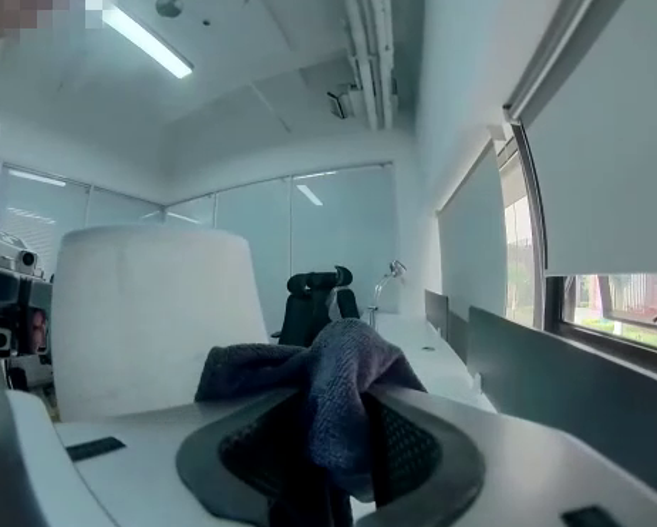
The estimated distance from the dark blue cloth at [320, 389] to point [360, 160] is 2.61m.
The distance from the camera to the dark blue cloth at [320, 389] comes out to 0.08m.
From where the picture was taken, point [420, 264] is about 2.13m away.
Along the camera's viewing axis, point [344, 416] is 0.07m out.
